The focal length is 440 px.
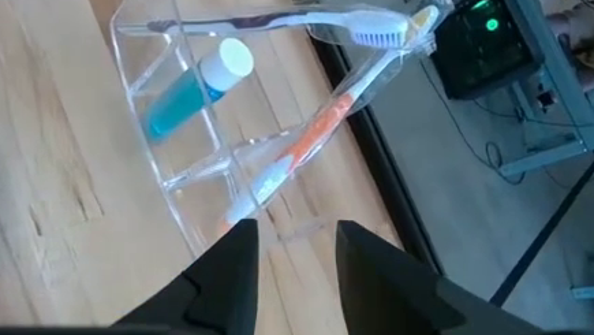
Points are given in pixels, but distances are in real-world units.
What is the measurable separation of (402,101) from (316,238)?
210.2 cm

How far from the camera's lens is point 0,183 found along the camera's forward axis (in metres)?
0.219

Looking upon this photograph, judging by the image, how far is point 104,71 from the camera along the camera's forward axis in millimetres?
282

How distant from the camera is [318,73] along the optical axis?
449 mm

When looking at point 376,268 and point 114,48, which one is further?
point 114,48

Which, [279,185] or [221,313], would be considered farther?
[279,185]

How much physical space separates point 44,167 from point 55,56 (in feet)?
0.244

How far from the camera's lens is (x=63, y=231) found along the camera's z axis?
0.767 feet

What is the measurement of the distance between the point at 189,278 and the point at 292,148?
0.202 m

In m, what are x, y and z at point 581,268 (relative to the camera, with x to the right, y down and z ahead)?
(1.950, 0.697, 3.243)

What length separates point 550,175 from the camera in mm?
3514

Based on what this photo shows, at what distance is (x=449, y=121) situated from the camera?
8.748ft

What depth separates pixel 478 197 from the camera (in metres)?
2.569

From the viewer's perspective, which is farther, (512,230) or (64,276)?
(512,230)

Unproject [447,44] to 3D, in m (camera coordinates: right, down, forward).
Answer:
(0.932, -0.772, 2.857)

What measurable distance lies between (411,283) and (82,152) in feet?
0.775

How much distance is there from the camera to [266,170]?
275mm

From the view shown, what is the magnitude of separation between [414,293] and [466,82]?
9.611 feet

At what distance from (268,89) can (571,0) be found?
305.8 cm

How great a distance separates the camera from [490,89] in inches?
107.85

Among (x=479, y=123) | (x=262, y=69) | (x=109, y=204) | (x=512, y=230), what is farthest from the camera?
(x=479, y=123)

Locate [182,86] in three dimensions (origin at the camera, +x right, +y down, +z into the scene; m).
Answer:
(-0.068, -0.047, 0.254)

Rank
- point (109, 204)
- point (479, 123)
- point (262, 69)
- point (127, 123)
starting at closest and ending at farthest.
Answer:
point (109, 204) < point (127, 123) < point (262, 69) < point (479, 123)
